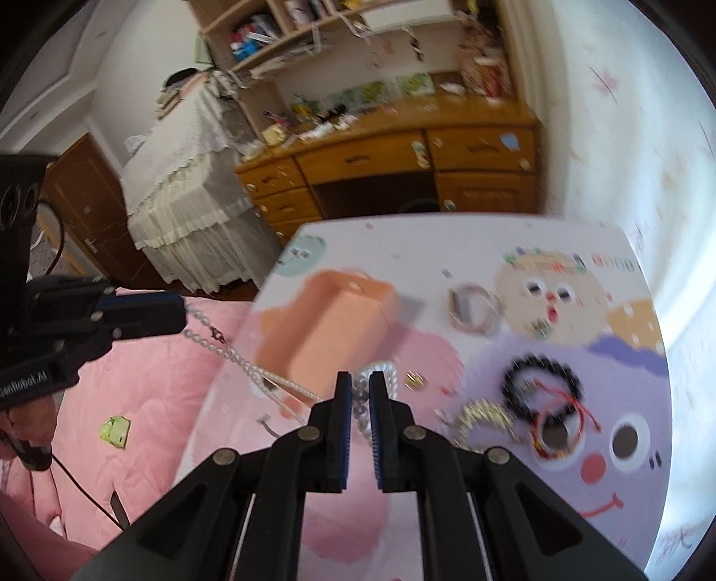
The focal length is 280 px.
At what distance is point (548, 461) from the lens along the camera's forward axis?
0.191 m

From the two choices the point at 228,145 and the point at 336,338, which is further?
the point at 228,145

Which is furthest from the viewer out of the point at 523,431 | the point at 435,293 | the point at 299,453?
the point at 435,293

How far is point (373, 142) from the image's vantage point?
75.9cm

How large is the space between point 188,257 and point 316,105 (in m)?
1.224

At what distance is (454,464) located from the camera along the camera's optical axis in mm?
63

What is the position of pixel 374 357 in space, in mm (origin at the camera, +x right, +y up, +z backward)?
(20, -62, -337)

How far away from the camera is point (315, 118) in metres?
1.004

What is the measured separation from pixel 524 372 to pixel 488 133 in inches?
27.07

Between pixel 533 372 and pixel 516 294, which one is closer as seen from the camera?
pixel 533 372

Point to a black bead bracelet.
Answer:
(542,380)

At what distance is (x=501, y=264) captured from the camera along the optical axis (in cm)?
35.4

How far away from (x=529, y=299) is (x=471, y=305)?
0.080 metres

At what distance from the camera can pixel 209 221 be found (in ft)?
3.992

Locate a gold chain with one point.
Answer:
[483,415]

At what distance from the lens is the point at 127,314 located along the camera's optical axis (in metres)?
0.096

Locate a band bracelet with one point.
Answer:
[471, 308]

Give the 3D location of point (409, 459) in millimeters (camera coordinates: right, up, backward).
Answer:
(15, -46, -73)

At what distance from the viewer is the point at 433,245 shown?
421 millimetres

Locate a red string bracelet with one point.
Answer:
(559, 420)

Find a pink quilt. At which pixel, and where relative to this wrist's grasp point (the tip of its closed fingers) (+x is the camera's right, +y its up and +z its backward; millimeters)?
(134,402), offset (-751, -280, -513)

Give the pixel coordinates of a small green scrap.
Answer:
(114, 431)

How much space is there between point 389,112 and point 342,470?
1054 millimetres
